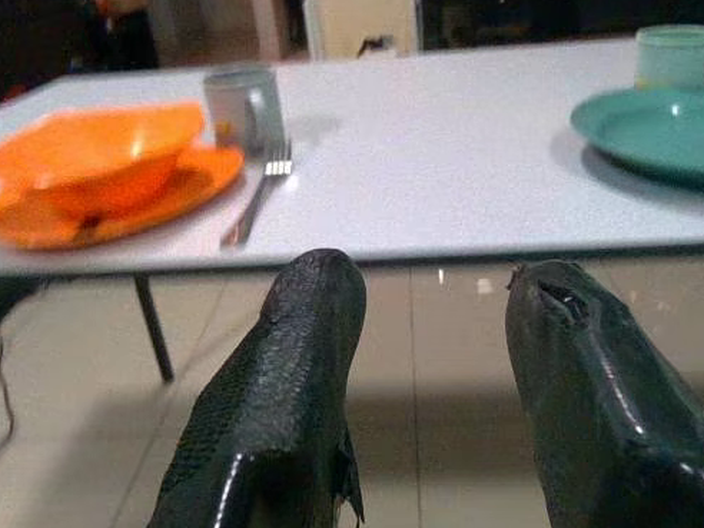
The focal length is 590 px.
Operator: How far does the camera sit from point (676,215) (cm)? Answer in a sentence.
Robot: Along the camera's viewing axis, point (676,215) is 40.1 cm out.
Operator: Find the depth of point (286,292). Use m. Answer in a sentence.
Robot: In this image, the depth of point (286,292) is roughly 0.081 m.
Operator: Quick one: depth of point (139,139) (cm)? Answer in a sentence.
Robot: The range from the camera to point (139,139) is 53.6 cm.
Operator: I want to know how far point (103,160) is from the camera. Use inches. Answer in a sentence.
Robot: Point (103,160) sits 20.9 in from the camera.
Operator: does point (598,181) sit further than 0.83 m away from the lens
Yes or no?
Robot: no
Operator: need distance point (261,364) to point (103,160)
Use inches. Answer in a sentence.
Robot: The real-world distance between point (261,364) and point (103,160) is approximately 20.5 in.
